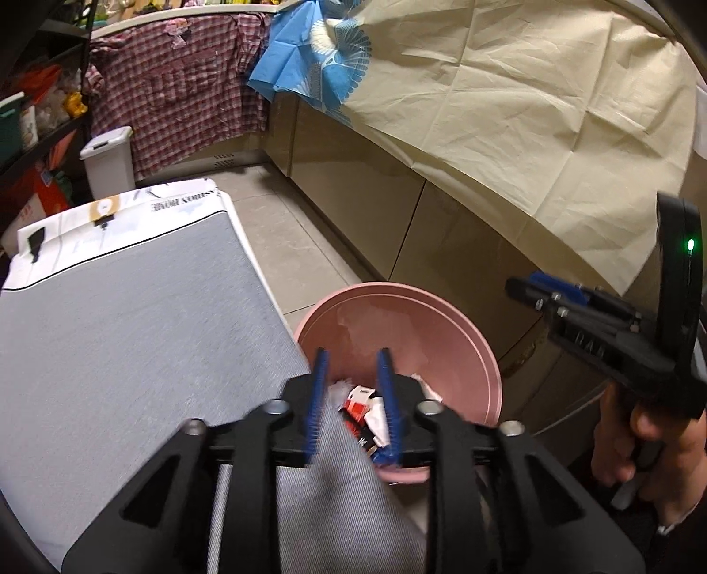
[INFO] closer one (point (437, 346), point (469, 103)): Point (469, 103).
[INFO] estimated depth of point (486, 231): 37.1 cm.
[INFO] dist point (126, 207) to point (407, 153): 45.4 cm.
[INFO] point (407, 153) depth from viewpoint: 38.2 cm.
